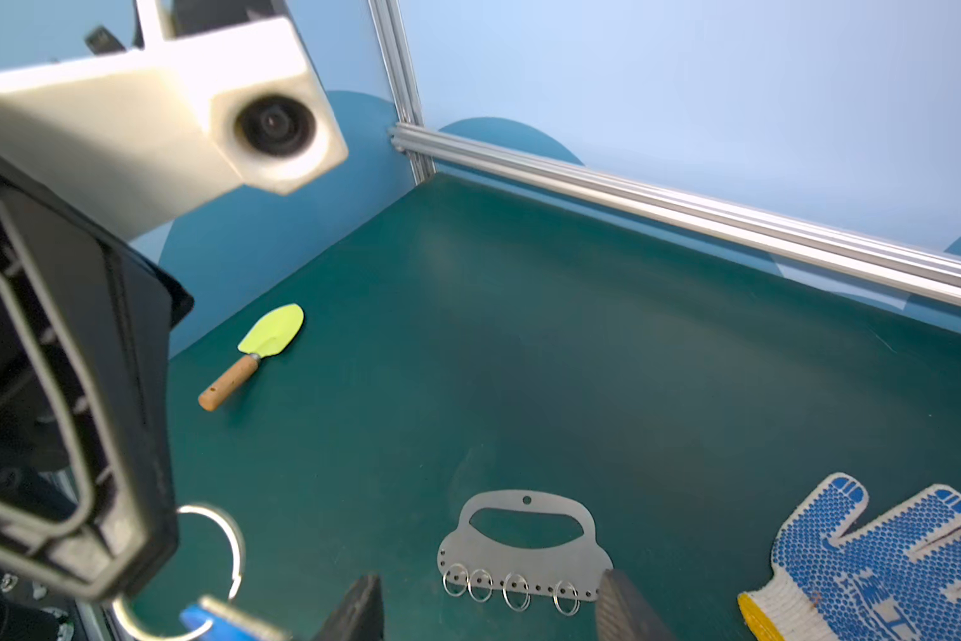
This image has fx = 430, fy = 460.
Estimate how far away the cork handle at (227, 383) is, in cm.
51.1
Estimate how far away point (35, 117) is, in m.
0.09
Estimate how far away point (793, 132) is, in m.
0.46
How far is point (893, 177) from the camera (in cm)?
42.6
